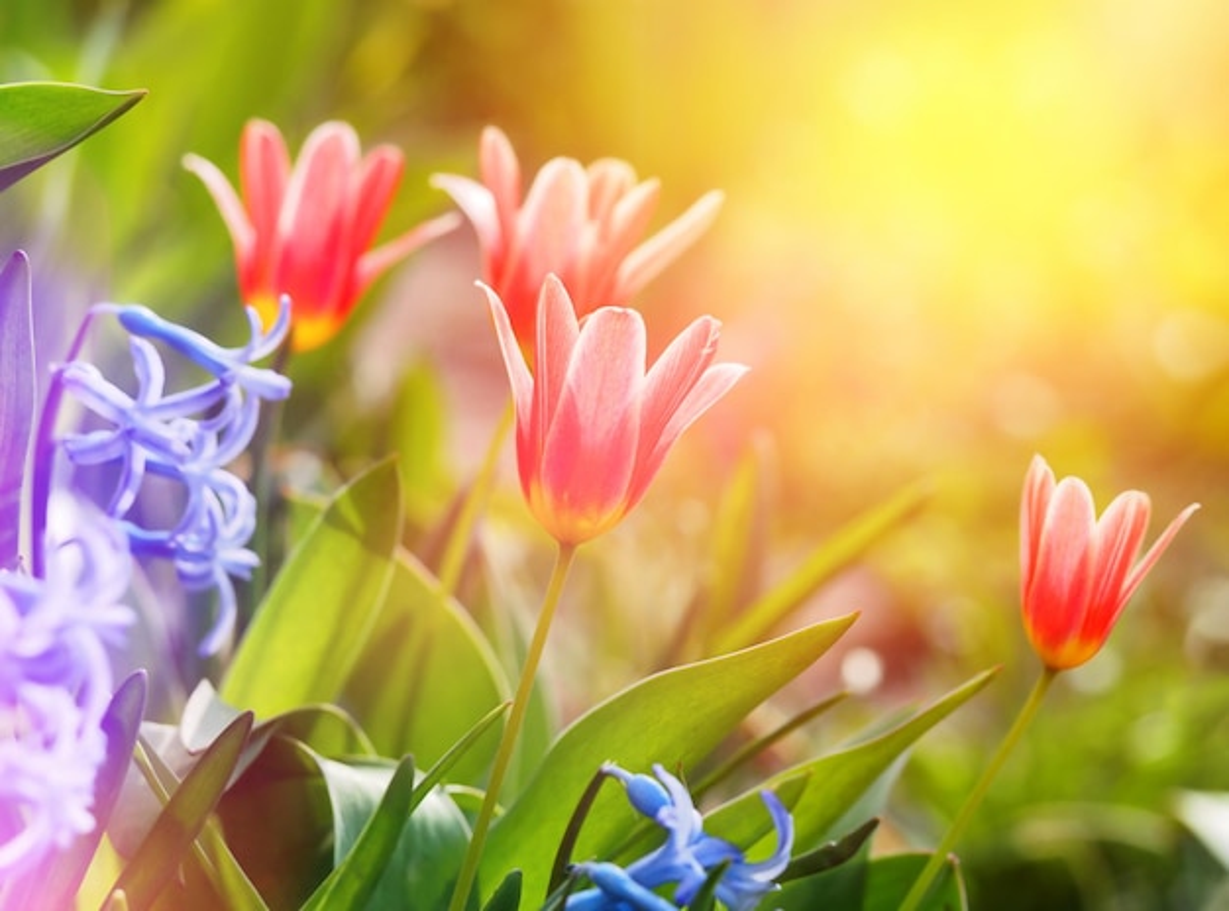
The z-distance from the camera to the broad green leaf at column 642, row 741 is 57.7 cm.
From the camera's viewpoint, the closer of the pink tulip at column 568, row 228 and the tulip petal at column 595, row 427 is the tulip petal.
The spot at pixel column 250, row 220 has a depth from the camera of 69.7 cm.
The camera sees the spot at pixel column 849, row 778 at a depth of 60.8 cm.
